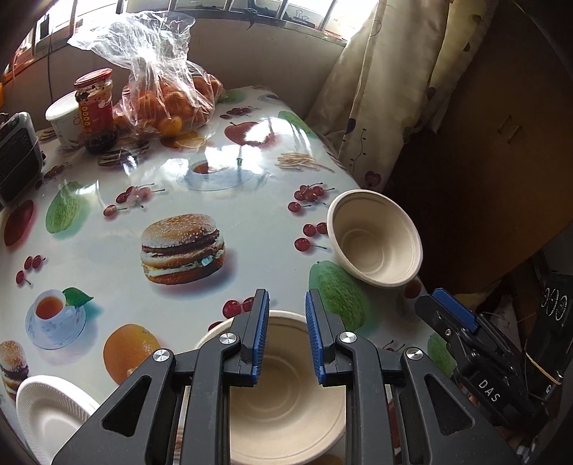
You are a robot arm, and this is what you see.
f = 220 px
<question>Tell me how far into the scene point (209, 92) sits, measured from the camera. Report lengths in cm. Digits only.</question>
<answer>32.1</answer>
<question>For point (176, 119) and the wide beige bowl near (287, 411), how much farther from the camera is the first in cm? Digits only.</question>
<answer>12.9</answer>
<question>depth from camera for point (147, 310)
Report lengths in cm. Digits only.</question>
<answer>17.2</answer>
